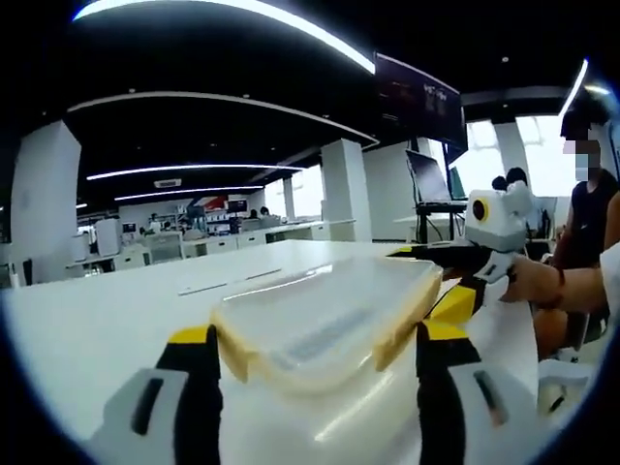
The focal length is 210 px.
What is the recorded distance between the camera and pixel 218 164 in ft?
15.248

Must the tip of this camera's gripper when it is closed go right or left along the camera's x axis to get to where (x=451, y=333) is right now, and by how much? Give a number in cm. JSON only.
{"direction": "right", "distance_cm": 7.2}

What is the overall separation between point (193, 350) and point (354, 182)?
15.033 feet

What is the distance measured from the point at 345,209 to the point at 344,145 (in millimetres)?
1462

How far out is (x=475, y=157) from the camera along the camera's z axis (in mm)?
3191

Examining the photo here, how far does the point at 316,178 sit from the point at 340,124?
6.427ft

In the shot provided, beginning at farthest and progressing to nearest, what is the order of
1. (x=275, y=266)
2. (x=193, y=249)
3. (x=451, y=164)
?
(x=193, y=249) → (x=451, y=164) → (x=275, y=266)

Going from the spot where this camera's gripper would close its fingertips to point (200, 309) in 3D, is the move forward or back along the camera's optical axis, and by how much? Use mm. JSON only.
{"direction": "forward", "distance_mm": 187}

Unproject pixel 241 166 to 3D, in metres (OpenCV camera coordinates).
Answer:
(-1.964, -1.747, 5.028)

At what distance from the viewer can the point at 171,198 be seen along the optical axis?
5214 millimetres

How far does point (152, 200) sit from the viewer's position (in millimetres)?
4815

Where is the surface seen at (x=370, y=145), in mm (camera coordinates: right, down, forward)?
(1426, -2208, 4812)

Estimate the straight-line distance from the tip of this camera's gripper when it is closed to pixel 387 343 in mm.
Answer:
54

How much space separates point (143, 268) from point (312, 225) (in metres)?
2.618

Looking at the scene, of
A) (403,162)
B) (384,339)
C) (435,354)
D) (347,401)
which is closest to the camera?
(435,354)

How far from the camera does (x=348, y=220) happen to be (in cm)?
409.2

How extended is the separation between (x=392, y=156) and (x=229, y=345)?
5234 mm

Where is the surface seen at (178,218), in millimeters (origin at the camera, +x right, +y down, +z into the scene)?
(-4175, -399, 5245)

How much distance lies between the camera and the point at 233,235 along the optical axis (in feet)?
8.584

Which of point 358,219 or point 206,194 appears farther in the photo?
point 206,194

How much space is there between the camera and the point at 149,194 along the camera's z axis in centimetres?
453.4

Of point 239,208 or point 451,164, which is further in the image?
point 239,208

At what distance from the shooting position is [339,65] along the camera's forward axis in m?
2.157

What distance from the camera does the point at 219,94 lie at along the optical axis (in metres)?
2.193

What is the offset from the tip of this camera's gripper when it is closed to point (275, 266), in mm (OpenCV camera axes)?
(-119, 58, 490)

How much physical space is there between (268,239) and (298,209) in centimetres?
263.0

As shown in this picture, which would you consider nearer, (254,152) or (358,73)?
(358,73)
